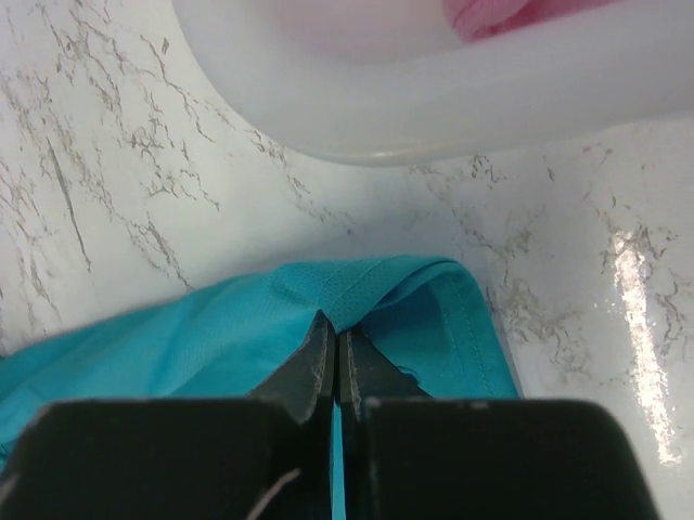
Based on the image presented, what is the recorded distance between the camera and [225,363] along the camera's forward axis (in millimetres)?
205

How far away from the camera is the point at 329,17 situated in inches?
6.52

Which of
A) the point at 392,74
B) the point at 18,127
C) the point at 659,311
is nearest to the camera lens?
the point at 392,74

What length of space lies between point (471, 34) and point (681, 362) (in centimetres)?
12.5

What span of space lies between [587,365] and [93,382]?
0.934 feet

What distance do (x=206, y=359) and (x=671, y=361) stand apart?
193 millimetres

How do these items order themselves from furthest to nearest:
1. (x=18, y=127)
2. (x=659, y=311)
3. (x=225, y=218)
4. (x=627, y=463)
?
(x=18, y=127) → (x=225, y=218) → (x=659, y=311) → (x=627, y=463)

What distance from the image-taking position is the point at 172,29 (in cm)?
20.6

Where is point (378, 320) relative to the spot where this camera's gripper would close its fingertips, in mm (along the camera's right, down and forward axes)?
(14, 1, 5)

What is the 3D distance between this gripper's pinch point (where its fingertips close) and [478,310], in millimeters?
54

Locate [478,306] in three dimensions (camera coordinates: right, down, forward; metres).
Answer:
(0.051, 0.017, 0.161)

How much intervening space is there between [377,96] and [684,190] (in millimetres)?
119

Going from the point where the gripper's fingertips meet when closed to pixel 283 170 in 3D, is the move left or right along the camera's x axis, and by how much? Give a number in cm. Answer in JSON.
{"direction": "left", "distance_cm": 2.6}

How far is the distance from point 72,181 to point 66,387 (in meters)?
0.14

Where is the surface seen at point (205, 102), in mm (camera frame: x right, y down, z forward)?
(-68, -78, 206)

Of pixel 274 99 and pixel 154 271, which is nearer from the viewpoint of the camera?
pixel 274 99

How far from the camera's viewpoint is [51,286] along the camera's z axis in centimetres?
30.9

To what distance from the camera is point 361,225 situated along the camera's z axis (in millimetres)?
181

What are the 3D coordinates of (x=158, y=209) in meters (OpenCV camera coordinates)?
(-0.105, -0.029, 0.237)

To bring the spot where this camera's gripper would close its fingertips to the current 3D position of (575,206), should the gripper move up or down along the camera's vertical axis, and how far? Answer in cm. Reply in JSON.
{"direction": "up", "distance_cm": 3.9}

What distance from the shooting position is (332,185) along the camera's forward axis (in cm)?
18.3

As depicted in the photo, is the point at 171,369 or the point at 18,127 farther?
the point at 18,127

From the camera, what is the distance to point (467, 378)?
16.5 centimetres

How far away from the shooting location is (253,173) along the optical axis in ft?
0.66

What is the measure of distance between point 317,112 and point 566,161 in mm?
111

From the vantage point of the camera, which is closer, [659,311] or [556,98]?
[556,98]

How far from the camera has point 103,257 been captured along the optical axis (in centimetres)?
27.1
